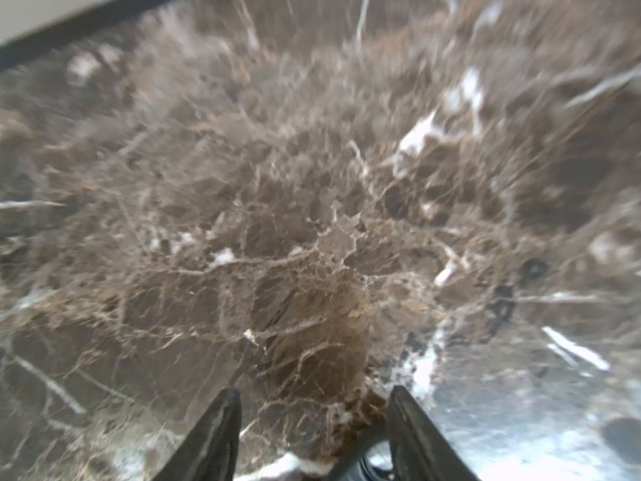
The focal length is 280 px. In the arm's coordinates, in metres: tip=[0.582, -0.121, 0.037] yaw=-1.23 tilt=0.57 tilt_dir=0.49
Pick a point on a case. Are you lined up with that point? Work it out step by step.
Case: at (354, 466)
Going straight down, the gripper lands at: (315, 381)
Offset right in the picture ~ 0.016 m
Offset up in the picture ~ -0.031 m
Picture right, in the arm's axes = (cos(yaw), sin(yaw)) = (cos(-1.23), sin(-1.23)) = (0.334, -0.942)
Picture up, in the arm's axes = (-sin(yaw), cos(yaw)) = (0.942, 0.334)
Move = offset right * picture right + offset up * picture up = 0.016 * (0.334, -0.942) + (-0.031) * (0.942, 0.334) = (-0.024, -0.025) m
Target = tip + move = (0.582, -0.121) + (-0.024, -0.025) = (0.558, -0.146) m
Length of the move = sqrt((-0.024)**2 + (-0.025)**2) = 0.035 m
Lined up (within 0.02 m)? 0.035 >= 0.02, so no
